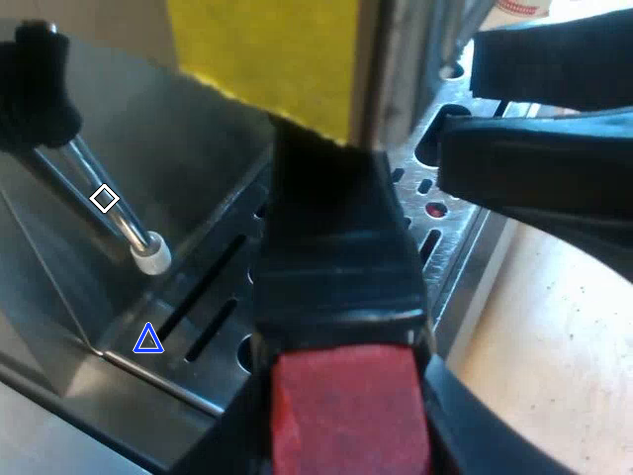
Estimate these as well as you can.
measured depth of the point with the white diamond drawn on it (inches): 8
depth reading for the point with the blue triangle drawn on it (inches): 10
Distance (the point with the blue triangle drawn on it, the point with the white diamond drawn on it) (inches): 3
